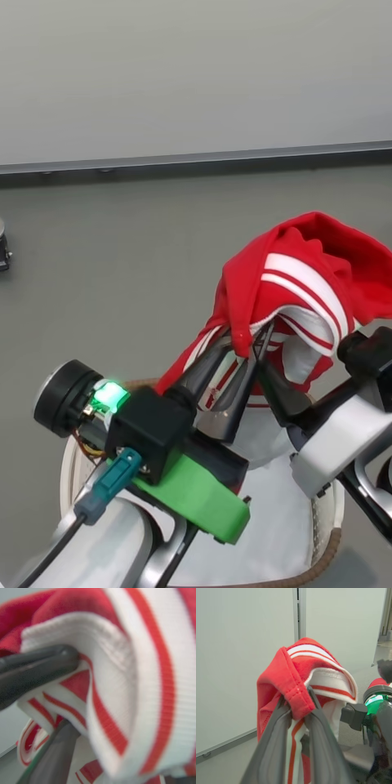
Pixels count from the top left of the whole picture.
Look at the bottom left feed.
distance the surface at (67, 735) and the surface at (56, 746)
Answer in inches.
0.4 in

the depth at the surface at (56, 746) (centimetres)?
6.8 cm

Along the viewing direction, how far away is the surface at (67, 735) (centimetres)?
7.6 cm

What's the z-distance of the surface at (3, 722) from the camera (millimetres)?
560 mm

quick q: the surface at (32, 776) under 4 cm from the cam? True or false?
False

